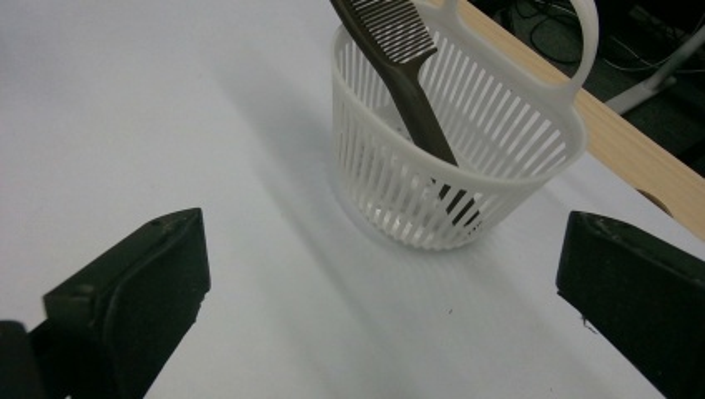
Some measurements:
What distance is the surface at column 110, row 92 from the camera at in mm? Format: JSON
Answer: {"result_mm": 286}
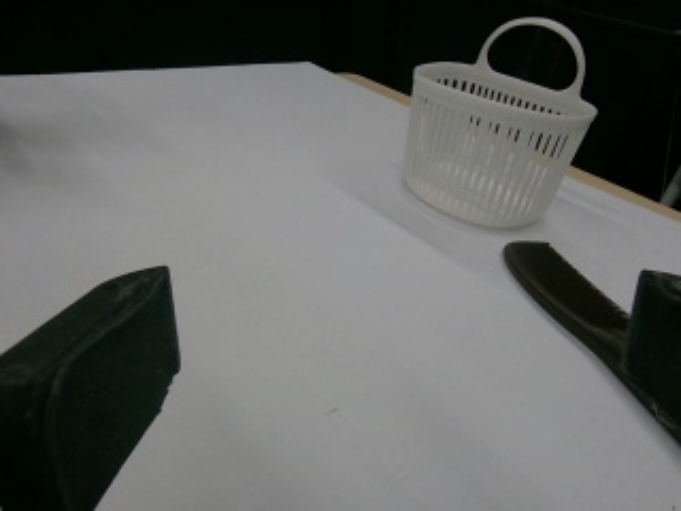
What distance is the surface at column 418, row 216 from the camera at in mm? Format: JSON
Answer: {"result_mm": 361}
